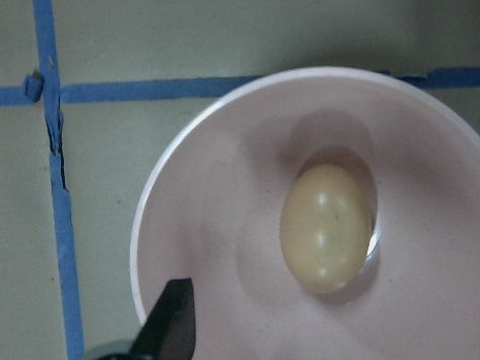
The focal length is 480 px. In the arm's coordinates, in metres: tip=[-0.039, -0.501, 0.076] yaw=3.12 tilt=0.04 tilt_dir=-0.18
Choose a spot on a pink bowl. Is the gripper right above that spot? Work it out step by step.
Pink bowl: at (448, 225)
Going straight down, the gripper lands at: (332, 246)
Error right in the picture ≈ 0.050 m
Error up in the picture ≈ 0.005 m
Picture right, in the arm's axes = (cos(yaw), sin(yaw)) = (cos(3.12), sin(3.12)) = (-1.000, 0.022)
Picture up, in the arm's axes = (-sin(yaw), cos(yaw)) = (-0.022, -1.000)
Move = error right × picture right + error up × picture up = 0.050 × (-1.000, 0.022) + 0.005 × (-0.022, -1.000) = (-0.050, -0.004) m
New position = tip + move = (-0.039, -0.501) + (-0.050, -0.004) = (-0.089, -0.505) m
Length of the move = √((-0.050)² + (-0.004)²) = 0.050 m
Lined up (within 0.02 m)? 0.050 ≥ 0.02, so no
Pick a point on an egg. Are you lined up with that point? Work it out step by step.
Egg: at (327, 215)
Going straight down, the gripper lands at: (332, 246)
Error right in the picture ≈ -0.002 m
Error up in the picture ≈ 0.011 m
Picture right, in the arm's axes = (cos(yaw), sin(yaw)) = (cos(3.12), sin(3.12)) = (-1.000, 0.022)
Picture up, in the arm's axes = (-sin(yaw), cos(yaw)) = (-0.022, -1.000)
Move = error right × picture right + error up × picture up = -0.002 × (-1.000, 0.022) + 0.011 × (-0.022, -1.000) = (0.002, -0.011) m
New position = tip + move = (-0.039, -0.501) + (0.002, -0.011) = (-0.037, -0.512) m
Length of the move = √(0.002² + (-0.011)²) = 0.011 m
Lined up (within 0.02 m)? 0.011 < 0.02, so yes
